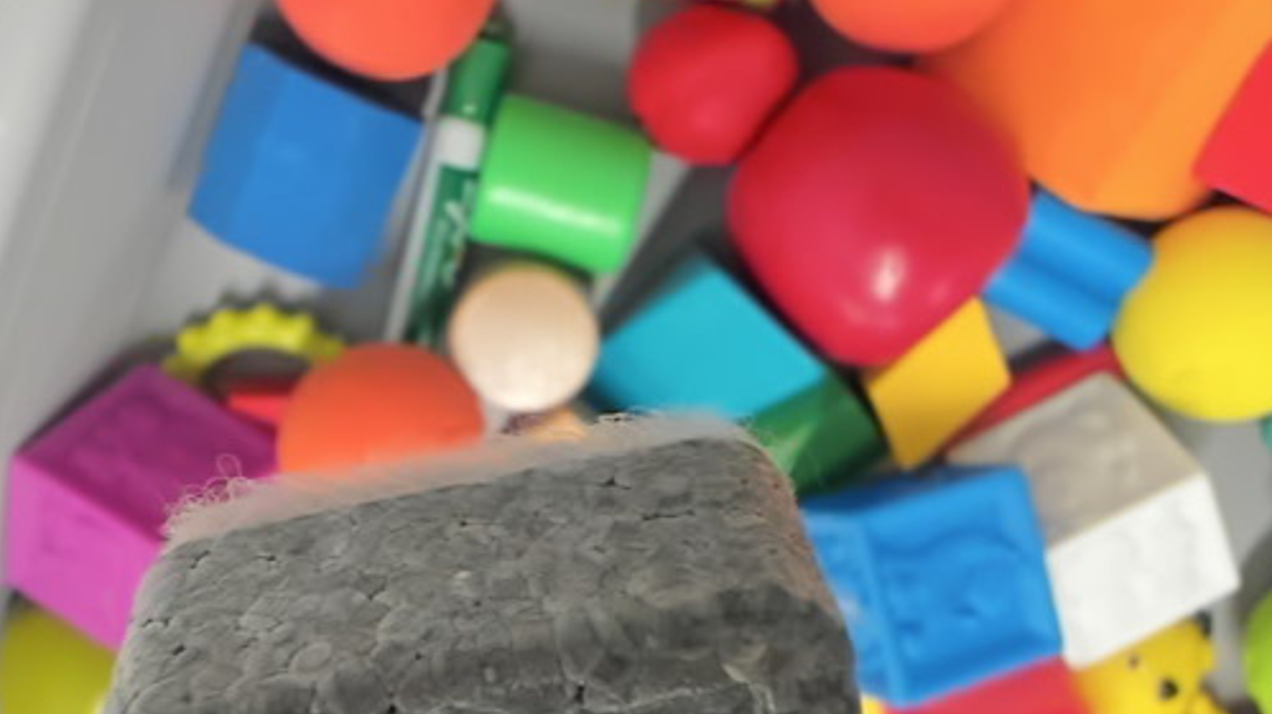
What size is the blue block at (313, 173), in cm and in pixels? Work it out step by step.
Real span ≈ 4.9 cm
Edges: (213, 137), (391, 202)
Apparent span = √((391 - 213)² + (202 - 137)²) = 189 px
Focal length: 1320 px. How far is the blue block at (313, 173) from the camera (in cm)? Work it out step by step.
Depth = focal length · real span / apparent span = 1320 · 4.9 / 189 = 34.2 cm
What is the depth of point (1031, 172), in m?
0.367
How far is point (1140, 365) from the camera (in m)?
0.385
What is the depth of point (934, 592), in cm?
35.2
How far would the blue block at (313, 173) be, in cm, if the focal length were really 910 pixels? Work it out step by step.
Depth = focal length · real span / apparent span = 910 · 4.9 / 189 = 23.6 cm
